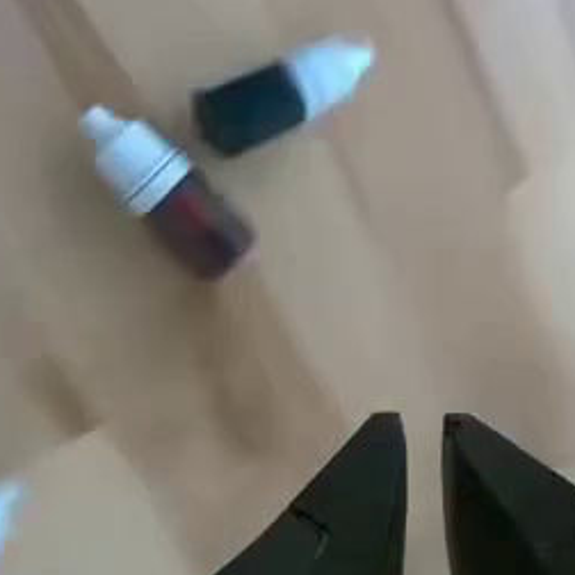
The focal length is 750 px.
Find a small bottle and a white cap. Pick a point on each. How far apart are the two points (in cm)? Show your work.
Small bottle: pixel (165, 190), depth ≈ 17.8 cm
White cap: pixel (331, 65), depth ≈ 19.0 cm
Gap across the image ≈ 5.2 cm
Depth gap = 19.0 − 17.8 = 1.2 cm
Total distance = √(gap across the image² + depth gap²) = √(5.2² + 1.2²) = 5.3 cm
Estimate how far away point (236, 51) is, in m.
0.193
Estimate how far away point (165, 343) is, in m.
0.196
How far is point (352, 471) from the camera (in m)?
0.085
